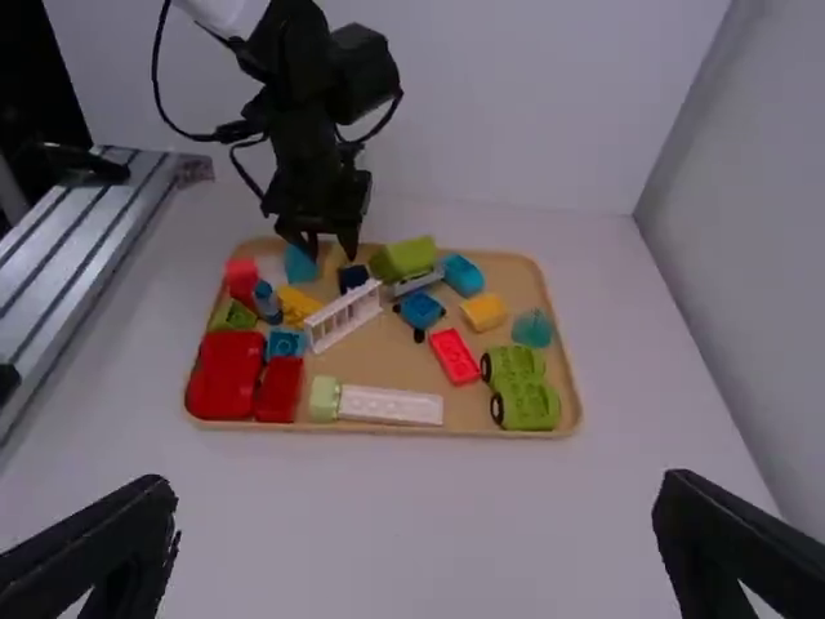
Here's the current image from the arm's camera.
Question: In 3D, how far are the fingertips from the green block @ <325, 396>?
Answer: 14.3 in

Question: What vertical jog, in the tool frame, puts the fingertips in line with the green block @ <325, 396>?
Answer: down 7.4 in

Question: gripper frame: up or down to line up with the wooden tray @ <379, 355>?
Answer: down

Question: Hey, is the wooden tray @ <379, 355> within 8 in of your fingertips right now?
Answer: no

